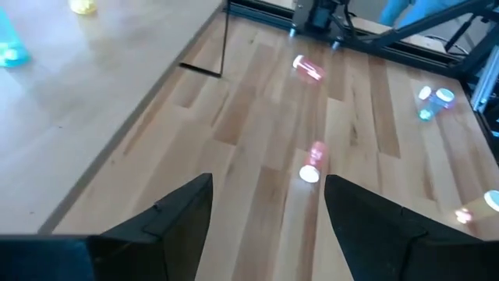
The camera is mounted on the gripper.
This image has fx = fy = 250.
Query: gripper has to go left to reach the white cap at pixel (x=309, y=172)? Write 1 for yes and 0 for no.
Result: 0
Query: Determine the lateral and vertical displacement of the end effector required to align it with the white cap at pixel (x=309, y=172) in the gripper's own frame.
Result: You'd move 71 millimeters to the right and 106 millimeters down.
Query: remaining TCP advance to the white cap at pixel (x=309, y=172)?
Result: Something like 224 millimeters.
